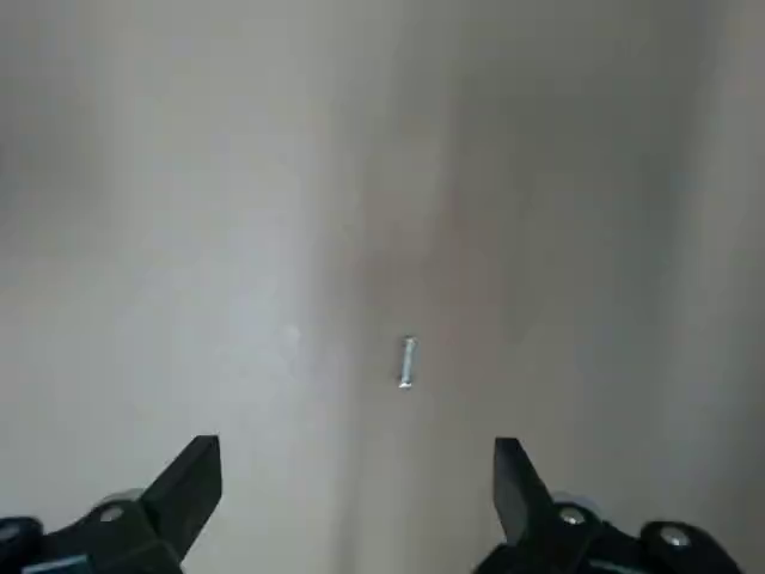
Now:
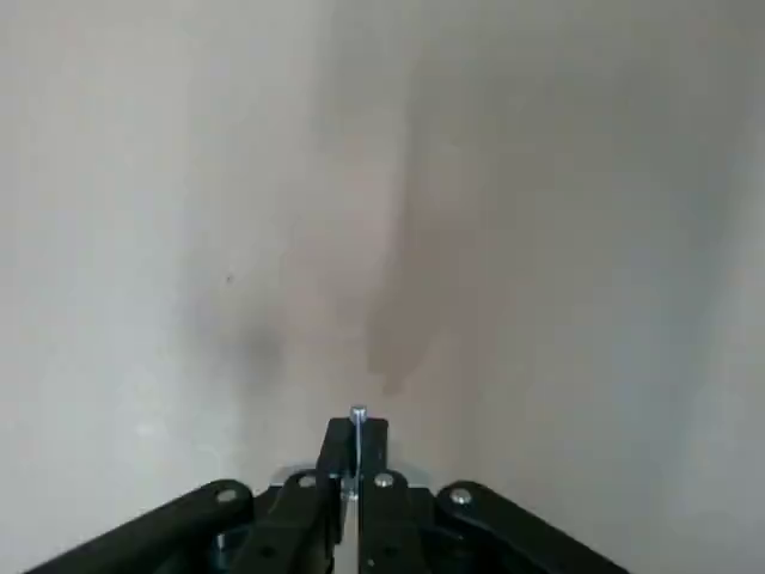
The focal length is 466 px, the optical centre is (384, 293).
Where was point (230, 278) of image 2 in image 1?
[342, 222]
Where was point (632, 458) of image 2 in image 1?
[630, 343]
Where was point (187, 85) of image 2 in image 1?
[312, 92]
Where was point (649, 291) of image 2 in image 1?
[636, 219]
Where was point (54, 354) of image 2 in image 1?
[225, 280]
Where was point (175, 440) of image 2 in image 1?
[306, 338]
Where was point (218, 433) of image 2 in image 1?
[335, 332]
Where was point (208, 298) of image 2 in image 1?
[328, 236]
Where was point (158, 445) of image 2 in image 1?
[294, 342]
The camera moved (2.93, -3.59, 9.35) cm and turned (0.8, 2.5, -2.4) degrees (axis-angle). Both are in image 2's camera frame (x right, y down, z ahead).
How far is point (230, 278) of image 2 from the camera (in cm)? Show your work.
In image 1: (342, 222)
Lens distortion: small
Corrected for the turn = (342, 222) rotated by (-0.8, -2.5, 2.4) degrees = (324, 226)
Parallax in x = 324 - 230 = 94 px
Pixels from centre = 324 - 384 = -60 px
Depth = (focal length * move right - pixels from centre * move ahead) / parallax = (466 * 2.93 - (-60) * 9.35) / 94 = (1365.38 - (-561)) / 94 = 1926.38 / 94 = 20.5 cm
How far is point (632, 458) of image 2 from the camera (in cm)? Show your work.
In image 1: (630, 343)
Lens distortion: small
Corrected for the turn = (630, 343) rotated by (-0.8, -2.5, 2.4) degrees = (603, 358)
Parallax in y = 358 - 458 = -100 px
Pixels from centre = 358 - 293 = 65 px
Depth = (focal length * move down - pixels from centre * move ahead) / parallax = (466 * (-3.59) - 65 * 9.35) / (-100) = (-1672.94 - 607.75) / (-100) = -2280.69 / (-100) = 22.8 cm
